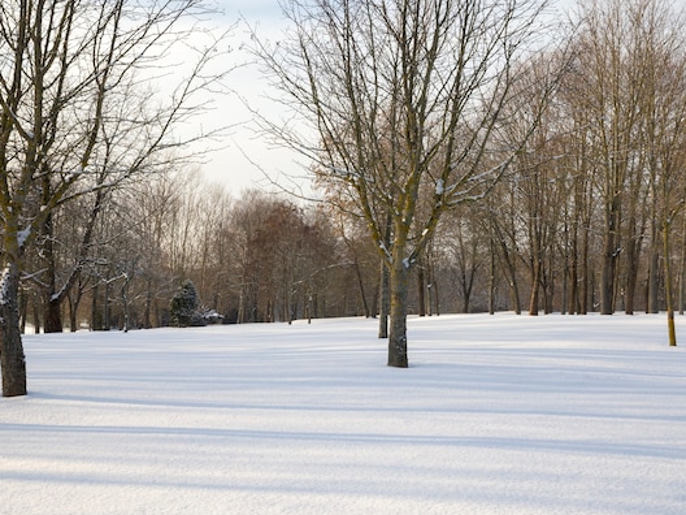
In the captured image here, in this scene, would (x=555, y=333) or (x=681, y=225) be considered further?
(x=681, y=225)

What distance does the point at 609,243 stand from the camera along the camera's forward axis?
2475 cm

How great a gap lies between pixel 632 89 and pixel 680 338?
515 inches

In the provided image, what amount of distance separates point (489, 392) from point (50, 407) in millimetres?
5168

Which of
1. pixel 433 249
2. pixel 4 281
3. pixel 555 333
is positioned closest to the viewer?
pixel 4 281

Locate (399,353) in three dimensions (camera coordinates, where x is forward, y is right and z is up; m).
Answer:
(9.79, 0.89, -1.50)

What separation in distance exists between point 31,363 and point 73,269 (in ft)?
42.5

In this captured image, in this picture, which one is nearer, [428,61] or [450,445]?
[450,445]

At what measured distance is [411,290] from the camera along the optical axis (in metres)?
56.6

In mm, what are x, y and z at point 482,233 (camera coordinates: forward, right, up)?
(34513, 7794, 1339)

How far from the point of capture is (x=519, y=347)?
12.1 meters

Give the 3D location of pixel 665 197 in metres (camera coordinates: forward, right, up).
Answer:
(13.40, 7.07, 1.32)

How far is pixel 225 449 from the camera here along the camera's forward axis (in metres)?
5.34

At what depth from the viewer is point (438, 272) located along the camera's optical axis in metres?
57.9

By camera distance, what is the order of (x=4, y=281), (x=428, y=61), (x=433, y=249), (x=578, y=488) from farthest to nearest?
(x=433, y=249) → (x=428, y=61) → (x=4, y=281) → (x=578, y=488)

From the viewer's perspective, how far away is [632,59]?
23.4 metres

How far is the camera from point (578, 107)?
2501cm

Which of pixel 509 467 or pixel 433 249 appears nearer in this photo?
pixel 509 467

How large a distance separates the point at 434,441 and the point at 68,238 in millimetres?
26236

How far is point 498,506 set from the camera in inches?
153

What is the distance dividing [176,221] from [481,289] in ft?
97.5

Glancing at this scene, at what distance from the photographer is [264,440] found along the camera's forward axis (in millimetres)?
5622

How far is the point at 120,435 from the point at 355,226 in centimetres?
3298
